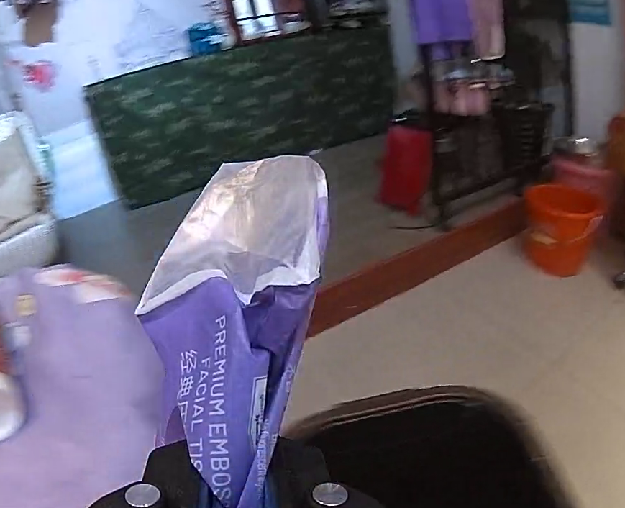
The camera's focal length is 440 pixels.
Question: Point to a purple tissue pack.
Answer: (x=242, y=355)

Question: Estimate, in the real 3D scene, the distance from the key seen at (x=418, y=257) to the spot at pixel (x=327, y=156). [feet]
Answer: Key not visible

